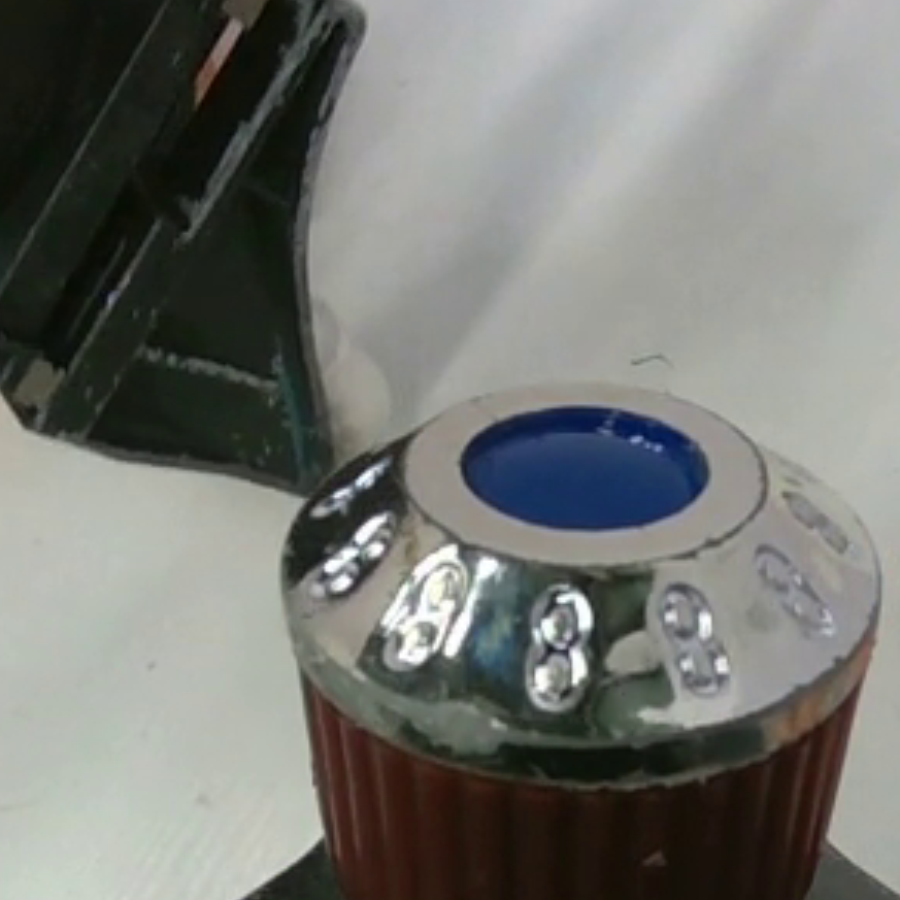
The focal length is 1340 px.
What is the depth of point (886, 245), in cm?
34.6
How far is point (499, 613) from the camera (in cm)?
7.6
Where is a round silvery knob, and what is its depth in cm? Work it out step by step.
Location: (582, 586)
Endpoints: (314, 748), (871, 646)
Size in the image = √((871 - 314)² + (748 - 646)²) = 566 px
Actual size ≈ 3.4 cm
Distance = focal length × actual size / size in the image = 1340 × 3.4 / 566 = 8.0 cm
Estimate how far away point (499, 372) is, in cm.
36.0
